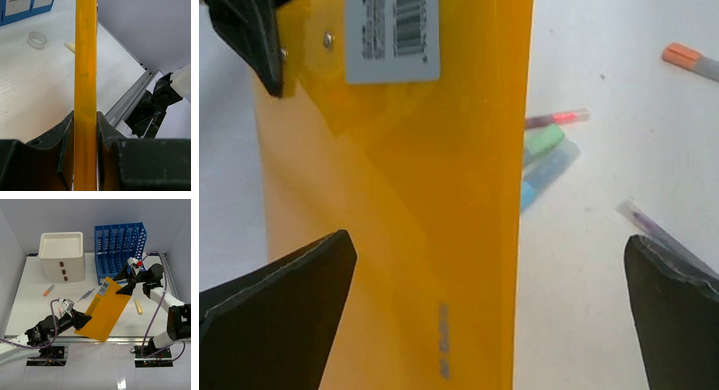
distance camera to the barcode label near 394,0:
15.1 cm.
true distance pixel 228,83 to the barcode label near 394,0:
64.8 cm.
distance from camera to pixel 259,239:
52.3 cm.
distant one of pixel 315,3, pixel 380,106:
Pixel 315,3.
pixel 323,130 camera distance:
23.0 cm.
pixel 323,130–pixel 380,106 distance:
7.0 cm.
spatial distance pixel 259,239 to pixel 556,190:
30.6 cm.
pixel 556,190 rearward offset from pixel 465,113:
36.2 cm.
